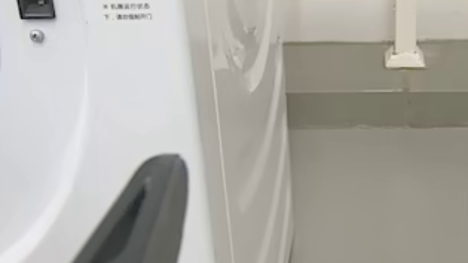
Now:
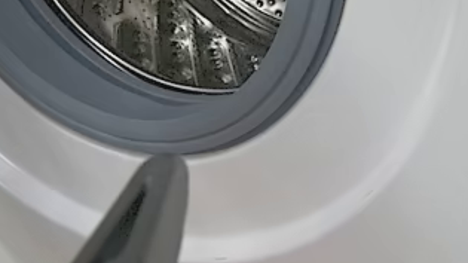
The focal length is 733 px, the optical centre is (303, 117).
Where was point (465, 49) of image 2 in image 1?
[98, 89]
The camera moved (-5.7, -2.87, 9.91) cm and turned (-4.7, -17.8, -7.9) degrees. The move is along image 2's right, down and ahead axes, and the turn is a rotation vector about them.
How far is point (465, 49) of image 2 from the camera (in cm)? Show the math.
Match in image 1: (98, 89)
Lens distortion: small
Without the rotation = (98, 89) rotated by (4.7, 17.8, 7.9) degrees = (339, 19)
Parallax in x = 339 - 465 = -126 px
Pixels from centre = 339 - 303 = 36 px
Depth = (focal length * move right - pixels from centre * move ahead) / parallax = (733 * (-5.7) - 36 * 9.91) / (-126) = (-4178.1 - 356.76) / (-126) = -4534.86 / (-126) = 36.0 cm
